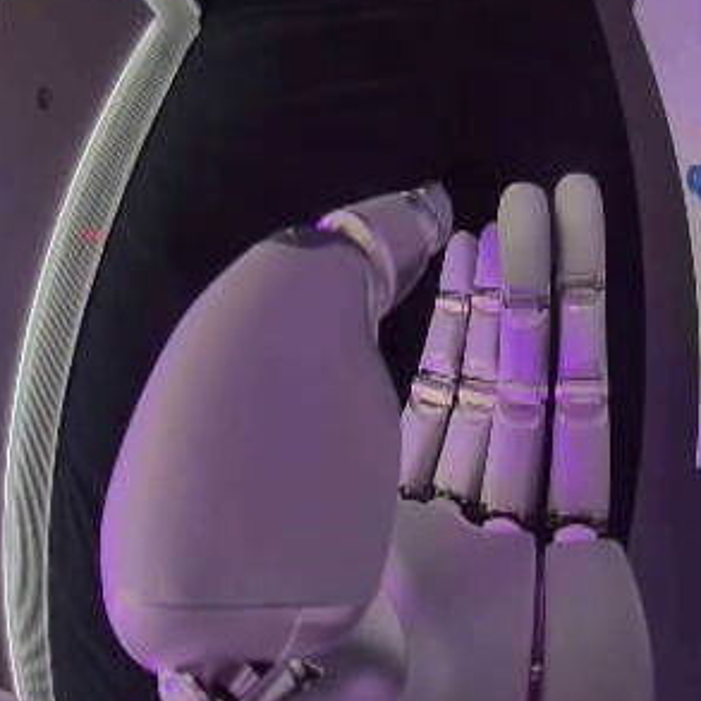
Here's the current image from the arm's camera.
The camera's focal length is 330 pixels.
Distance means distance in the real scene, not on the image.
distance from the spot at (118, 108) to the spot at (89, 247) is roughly 1.9 ft
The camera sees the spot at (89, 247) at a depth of 4.0 ft.
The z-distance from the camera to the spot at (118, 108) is 4.0 ft.
